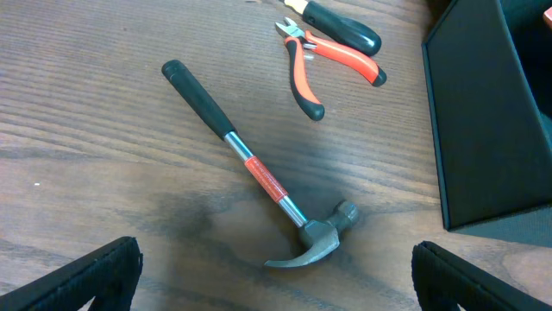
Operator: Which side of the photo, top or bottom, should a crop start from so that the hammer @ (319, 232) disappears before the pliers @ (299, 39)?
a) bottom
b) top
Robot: a
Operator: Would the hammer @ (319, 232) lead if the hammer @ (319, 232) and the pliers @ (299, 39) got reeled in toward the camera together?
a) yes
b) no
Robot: a
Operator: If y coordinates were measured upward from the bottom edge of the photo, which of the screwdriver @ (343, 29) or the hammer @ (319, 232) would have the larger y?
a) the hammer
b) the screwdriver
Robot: b
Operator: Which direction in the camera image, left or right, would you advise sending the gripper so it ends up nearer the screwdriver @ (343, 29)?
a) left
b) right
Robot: b
